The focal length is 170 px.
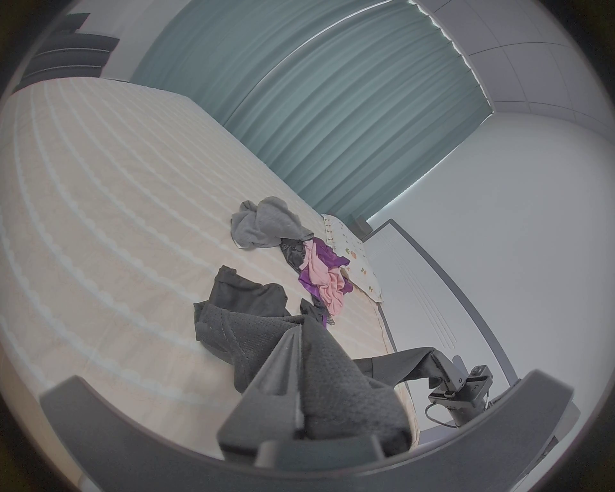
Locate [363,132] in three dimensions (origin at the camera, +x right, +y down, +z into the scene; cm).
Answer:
(51.3, -103.5, 129.2)

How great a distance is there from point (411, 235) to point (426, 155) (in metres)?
0.99

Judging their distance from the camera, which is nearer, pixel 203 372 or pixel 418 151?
pixel 203 372

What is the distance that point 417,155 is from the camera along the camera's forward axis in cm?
135.9

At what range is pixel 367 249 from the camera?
137.5 centimetres

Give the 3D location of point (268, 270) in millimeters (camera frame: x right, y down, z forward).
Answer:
(-105, 68, 446)

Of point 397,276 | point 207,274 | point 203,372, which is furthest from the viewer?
point 397,276

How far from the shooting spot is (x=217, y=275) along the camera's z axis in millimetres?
298

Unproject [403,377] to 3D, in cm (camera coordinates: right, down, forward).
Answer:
(12.5, 17.1, 16.1)

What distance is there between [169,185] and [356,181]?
1.55m

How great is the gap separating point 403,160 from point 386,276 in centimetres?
120.2

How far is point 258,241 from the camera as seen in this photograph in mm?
444

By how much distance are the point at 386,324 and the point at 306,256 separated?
64.4 cm

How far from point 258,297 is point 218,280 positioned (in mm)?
86

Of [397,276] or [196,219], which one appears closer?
[196,219]

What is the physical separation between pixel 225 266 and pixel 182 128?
0.72 metres

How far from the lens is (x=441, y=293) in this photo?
68.8 centimetres

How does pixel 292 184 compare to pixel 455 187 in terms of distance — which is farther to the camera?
pixel 292 184

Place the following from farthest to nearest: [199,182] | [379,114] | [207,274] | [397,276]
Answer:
[379,114] → [397,276] → [199,182] → [207,274]

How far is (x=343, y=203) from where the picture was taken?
1.68 metres

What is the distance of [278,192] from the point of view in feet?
3.13

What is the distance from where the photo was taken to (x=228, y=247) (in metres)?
0.38

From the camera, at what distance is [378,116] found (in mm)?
1199
